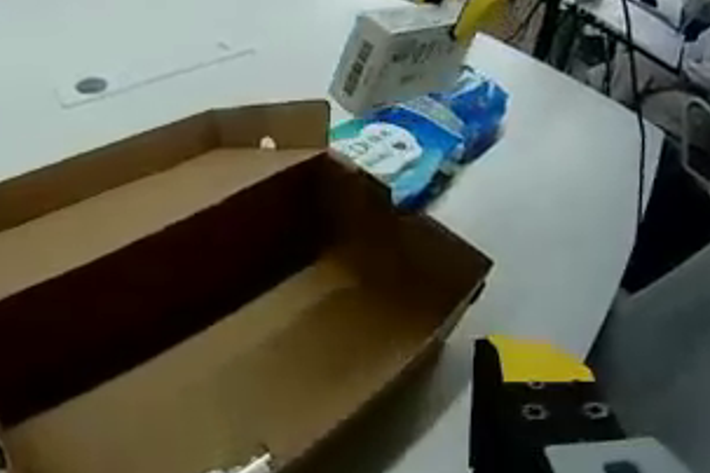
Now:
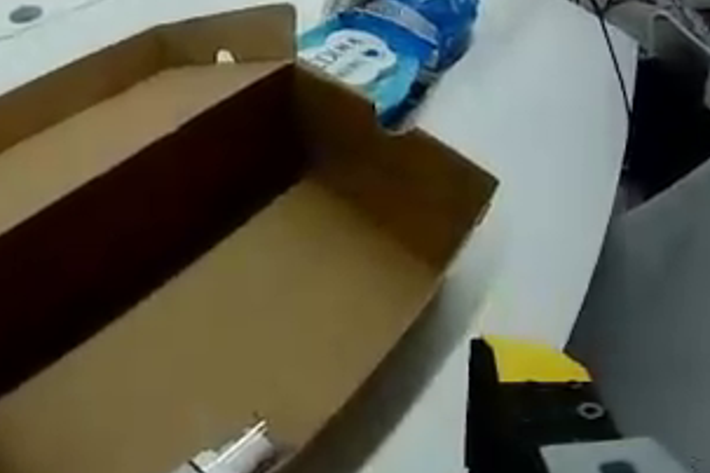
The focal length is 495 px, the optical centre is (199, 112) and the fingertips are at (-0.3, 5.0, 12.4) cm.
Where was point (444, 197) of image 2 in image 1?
[444, 275]
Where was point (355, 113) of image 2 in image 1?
[374, 200]
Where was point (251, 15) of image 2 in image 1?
[293, 107]
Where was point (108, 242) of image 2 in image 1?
[151, 292]
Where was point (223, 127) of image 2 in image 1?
[258, 204]
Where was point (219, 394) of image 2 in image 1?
[234, 427]
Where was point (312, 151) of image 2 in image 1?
[335, 230]
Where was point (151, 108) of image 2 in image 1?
[198, 182]
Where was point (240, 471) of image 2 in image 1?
out of view
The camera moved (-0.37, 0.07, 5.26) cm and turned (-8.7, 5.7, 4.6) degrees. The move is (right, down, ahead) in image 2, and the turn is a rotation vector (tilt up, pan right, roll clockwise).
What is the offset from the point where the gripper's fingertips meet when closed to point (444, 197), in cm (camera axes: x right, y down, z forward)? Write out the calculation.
Same point in image 1: (444, 275)
Lens distortion: too large to triangulate
Depth: about 26.6 cm
Right of the camera: about 14.5 cm
Down from the camera: about 5.0 cm
Offset = (right, down, depth) - fingertips = (14.5, 5.0, 26.6) - (-0.3, 5.0, 12.4) = (14.8, 0.0, 14.2) cm
Between the fingers? no
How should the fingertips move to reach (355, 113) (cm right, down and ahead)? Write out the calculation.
Same point in image 1: (374, 200)
Lens distortion: too large to triangulate
Depth: about 29.4 cm
Right of the camera: about 9.6 cm
Down from the camera: about 0.0 cm
Offset = (right, down, depth) - fingertips = (9.6, 0.0, 29.4) - (-0.3, 5.0, 12.4) = (9.9, -5.0, 17.0) cm
Between the fingers? no
